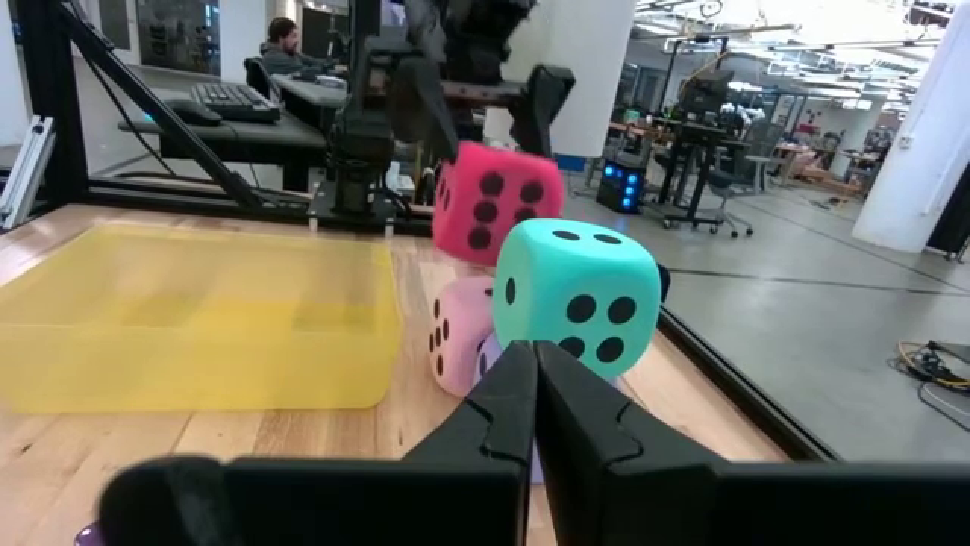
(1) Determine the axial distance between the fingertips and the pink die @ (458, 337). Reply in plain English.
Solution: Measured along the approach axis, the fingertips are short of the pink die @ (458, 337) by 9.0 inches.
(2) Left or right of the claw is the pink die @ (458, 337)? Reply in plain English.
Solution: The pink die @ (458, 337) lies to the gripper's left.
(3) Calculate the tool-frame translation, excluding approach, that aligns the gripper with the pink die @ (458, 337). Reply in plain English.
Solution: The alignment correction needed for the pink die @ (458, 337) in the gripper's frame is 1.3 inches left and 4.6 inches down.
